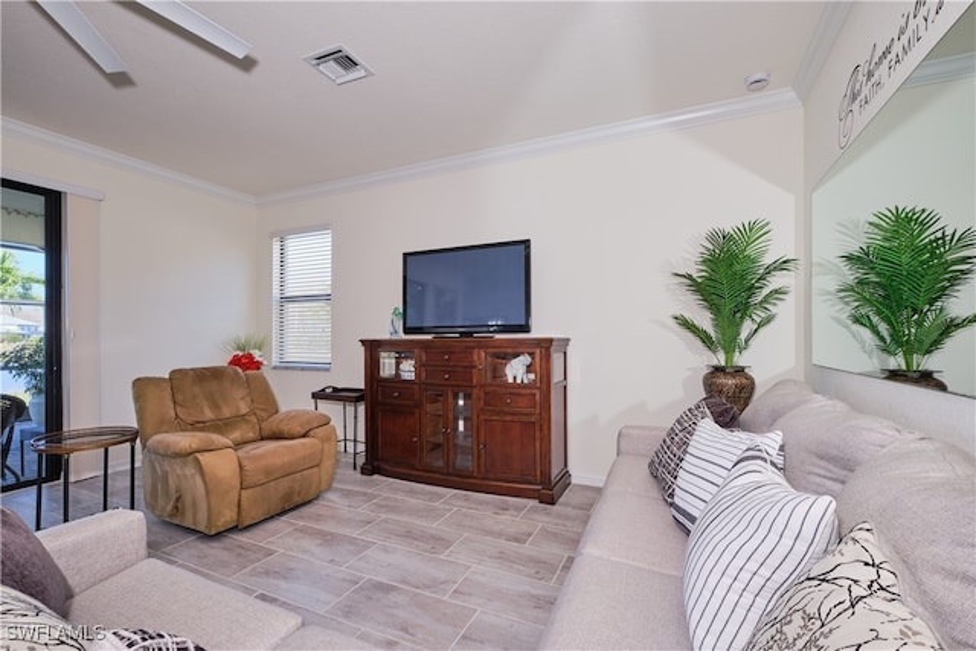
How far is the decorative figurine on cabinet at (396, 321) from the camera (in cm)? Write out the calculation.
Edge pixels: (396, 306), (395, 337)
Real span ≈ 28.4 cm
Span in pixels = sqrt((396 - 395)^2 + (337 - 306)^2) = 31 px
Focal length ≈ 430 px
Distance = focal length * real span / span in pixels = 430 * 28.4 / 31 = 393.9 cm
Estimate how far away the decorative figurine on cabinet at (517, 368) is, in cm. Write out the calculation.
Edge pixels: (522, 353), (522, 383)
Real span ≈ 21.5 cm
Span in pixels = 383 - 353 = 30 px
Distance = focal length * real span / span in pixels = 430 * 21.5 / 30 = 308.2 cm
